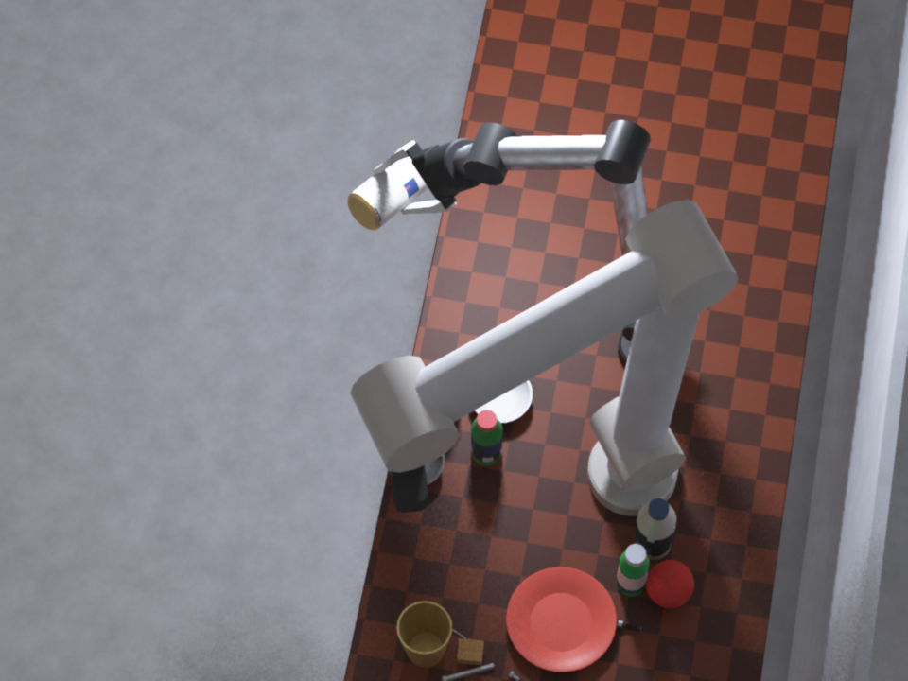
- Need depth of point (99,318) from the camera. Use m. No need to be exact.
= 4.9
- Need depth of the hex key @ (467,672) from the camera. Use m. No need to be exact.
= 3.7
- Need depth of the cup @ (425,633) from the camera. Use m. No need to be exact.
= 3.7
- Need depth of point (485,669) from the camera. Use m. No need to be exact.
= 3.7
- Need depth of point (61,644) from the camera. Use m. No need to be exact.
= 4.6
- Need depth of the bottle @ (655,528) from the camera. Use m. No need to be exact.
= 3.6
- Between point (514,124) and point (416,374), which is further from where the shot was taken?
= point (514,124)
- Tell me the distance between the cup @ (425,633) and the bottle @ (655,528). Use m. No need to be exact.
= 0.4
